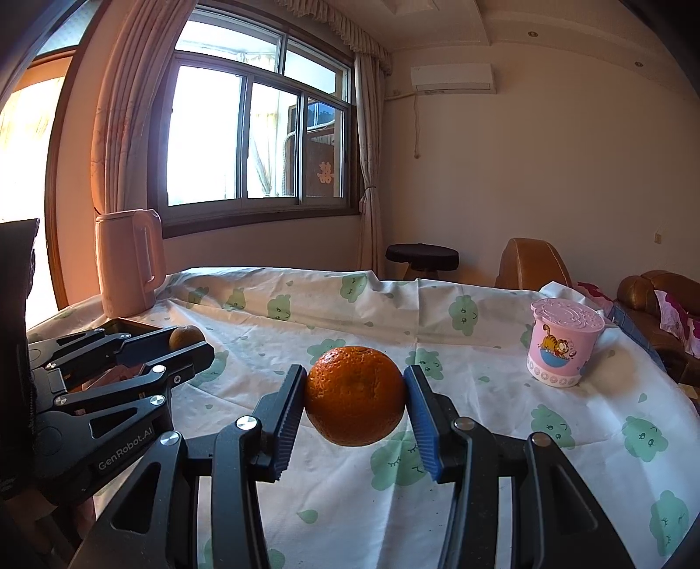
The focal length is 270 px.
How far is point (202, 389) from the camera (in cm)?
24.5
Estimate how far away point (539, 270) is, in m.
1.01
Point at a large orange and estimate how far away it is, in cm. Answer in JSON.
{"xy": [355, 390], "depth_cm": 9.9}
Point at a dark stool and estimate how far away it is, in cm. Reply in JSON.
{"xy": [426, 259], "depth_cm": 192.6}
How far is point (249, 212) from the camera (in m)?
1.47
